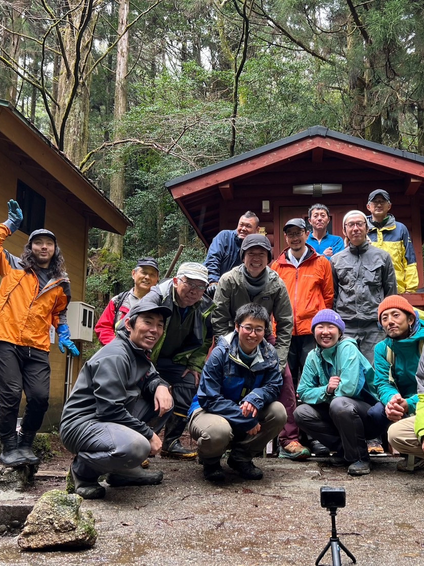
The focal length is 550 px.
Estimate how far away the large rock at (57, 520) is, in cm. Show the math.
Endpoints: (18, 537), (96, 537)
True size ≈ 37.3 cm
Apparent size = 96 − 18 = 78 px
Depth = focal length × true size / apparent size = 550 × 37.3 / 78 = 263.0 cm
